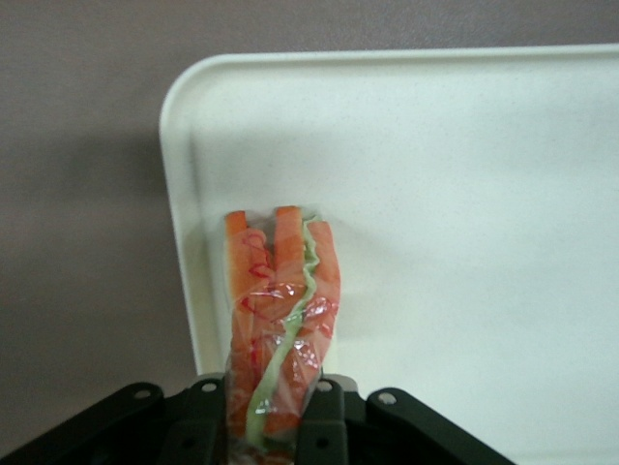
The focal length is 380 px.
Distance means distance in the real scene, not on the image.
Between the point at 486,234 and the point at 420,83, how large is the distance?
0.282 ft

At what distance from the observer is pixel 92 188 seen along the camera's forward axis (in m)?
0.189

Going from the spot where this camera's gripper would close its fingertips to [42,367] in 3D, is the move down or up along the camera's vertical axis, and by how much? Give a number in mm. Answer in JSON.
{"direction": "down", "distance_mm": 25}

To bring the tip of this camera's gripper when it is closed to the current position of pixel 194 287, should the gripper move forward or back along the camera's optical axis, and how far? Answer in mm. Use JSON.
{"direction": "forward", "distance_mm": 35}

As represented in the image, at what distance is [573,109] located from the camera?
181 millimetres

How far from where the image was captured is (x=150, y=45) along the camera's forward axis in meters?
0.169

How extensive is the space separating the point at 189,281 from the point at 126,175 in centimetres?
6.2

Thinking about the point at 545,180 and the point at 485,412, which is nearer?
the point at 545,180

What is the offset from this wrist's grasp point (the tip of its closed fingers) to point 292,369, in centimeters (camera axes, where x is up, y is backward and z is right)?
(1.2, 4.8, 0.6)

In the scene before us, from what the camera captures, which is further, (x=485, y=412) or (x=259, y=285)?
(x=485, y=412)

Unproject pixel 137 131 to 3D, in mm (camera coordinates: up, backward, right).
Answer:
(51, -181, -84)

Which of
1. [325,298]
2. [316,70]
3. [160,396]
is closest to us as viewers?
[160,396]

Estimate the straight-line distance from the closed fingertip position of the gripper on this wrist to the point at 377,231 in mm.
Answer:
80

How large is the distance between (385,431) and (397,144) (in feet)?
0.423

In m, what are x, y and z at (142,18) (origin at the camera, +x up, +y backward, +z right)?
(0.097, -0.166, -0.075)

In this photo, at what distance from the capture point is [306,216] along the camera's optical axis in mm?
191

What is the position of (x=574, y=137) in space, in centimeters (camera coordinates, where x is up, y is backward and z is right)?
(5.0, -18.5, 13.0)

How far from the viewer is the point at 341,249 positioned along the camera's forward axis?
19.9cm

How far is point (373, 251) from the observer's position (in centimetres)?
20.0

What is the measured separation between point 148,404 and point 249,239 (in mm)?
80

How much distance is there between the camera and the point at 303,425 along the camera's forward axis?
9.3 cm

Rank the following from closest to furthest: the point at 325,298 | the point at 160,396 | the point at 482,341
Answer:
the point at 160,396 → the point at 325,298 → the point at 482,341

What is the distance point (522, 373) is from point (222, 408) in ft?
0.660

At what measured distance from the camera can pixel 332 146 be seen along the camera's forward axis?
0.182 metres

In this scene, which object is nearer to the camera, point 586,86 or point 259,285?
point 259,285

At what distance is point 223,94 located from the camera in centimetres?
17.3

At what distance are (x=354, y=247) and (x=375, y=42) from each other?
0.099 meters
